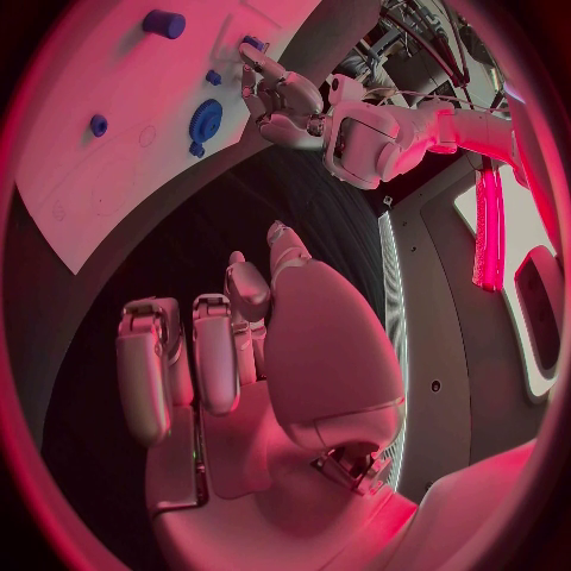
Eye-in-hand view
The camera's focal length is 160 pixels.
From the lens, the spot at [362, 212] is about 2.09 m away.
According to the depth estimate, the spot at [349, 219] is 1.63 m from the camera.
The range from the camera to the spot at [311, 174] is 1.42 m.
